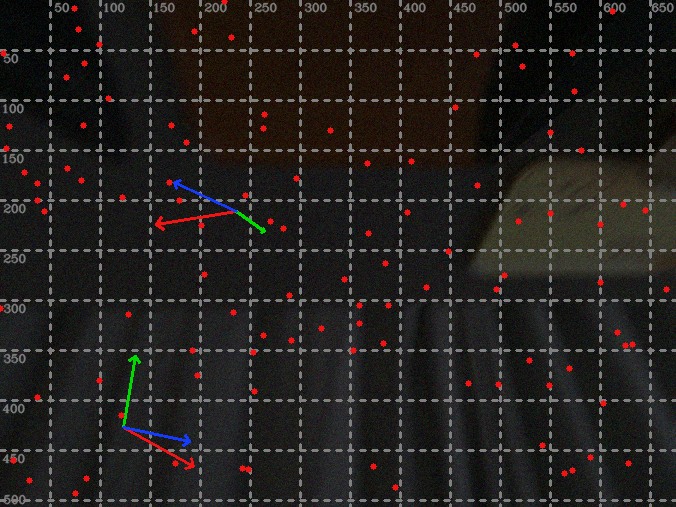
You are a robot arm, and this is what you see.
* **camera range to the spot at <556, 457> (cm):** 61.6
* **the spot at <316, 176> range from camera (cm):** 45.7
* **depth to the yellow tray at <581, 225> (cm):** 54.0
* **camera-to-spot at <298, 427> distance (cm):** 59.6
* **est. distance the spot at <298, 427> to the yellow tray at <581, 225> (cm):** 47.1
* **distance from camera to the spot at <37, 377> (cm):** 66.1
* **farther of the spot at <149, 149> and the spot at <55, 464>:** spot at <55, 464>
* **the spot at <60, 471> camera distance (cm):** 55.5
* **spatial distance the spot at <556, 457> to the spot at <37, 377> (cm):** 80.8
